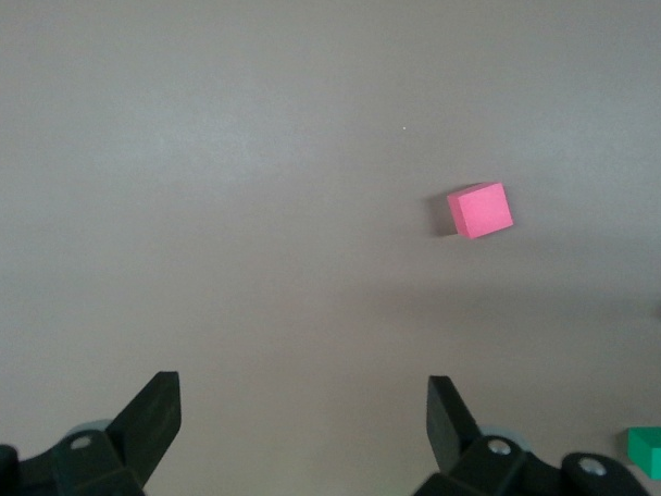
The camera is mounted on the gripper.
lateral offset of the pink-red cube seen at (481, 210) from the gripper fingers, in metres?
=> Right 0.206m.
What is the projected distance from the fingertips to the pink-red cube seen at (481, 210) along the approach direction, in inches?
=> 15.5in.
